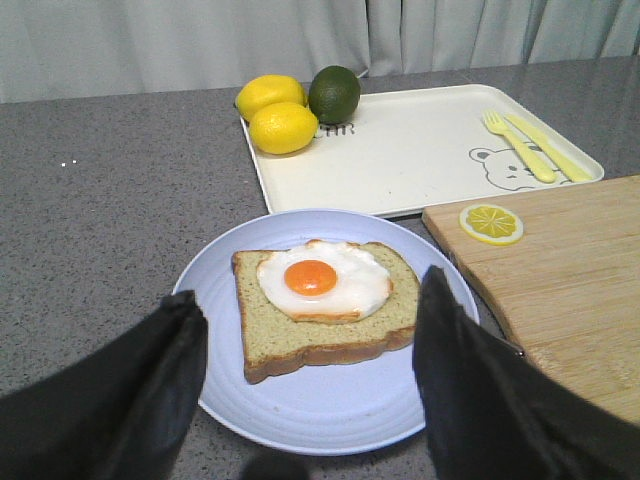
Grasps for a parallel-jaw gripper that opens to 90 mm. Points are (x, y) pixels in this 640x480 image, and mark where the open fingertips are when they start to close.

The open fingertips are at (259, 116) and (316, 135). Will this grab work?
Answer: Yes

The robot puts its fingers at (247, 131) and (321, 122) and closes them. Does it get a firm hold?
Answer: Yes

